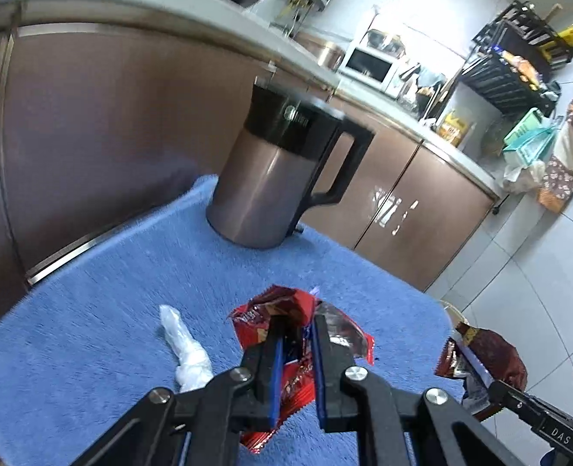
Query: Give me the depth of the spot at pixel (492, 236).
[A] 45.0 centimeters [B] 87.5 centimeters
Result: [B] 87.5 centimeters
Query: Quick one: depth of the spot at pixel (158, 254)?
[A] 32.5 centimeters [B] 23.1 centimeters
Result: [A] 32.5 centimeters
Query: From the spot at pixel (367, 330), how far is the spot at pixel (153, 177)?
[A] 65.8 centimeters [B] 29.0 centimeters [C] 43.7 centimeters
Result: [C] 43.7 centimeters
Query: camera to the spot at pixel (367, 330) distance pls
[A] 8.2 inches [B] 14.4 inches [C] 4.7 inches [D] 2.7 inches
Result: [B] 14.4 inches
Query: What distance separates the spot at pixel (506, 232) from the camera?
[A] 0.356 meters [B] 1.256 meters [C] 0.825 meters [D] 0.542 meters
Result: [C] 0.825 meters
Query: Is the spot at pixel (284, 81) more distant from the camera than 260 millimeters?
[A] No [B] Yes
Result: [B] Yes
